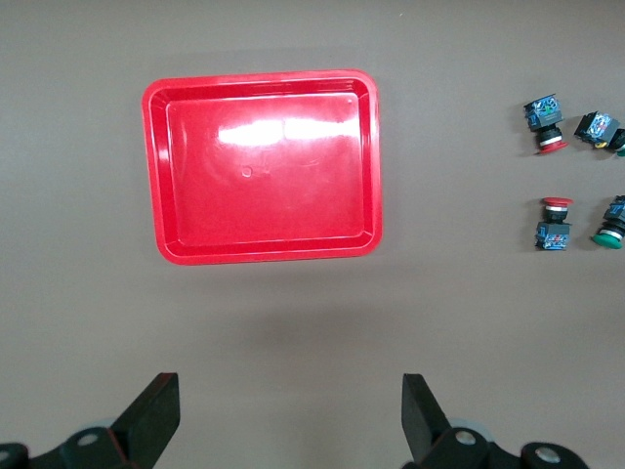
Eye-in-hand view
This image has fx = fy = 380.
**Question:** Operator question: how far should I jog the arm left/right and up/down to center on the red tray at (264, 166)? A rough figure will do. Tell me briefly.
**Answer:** Translate 67 millimetres left and 134 millimetres up.

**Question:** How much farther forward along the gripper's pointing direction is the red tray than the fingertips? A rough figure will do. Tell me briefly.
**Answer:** Looks like 413 millimetres.

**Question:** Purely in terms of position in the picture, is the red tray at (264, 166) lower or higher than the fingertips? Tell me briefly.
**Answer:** The red tray at (264, 166) is higher in the picture.

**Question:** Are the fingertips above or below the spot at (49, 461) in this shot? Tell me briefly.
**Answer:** In the shot, the fingertips are above the spot at (49, 461).

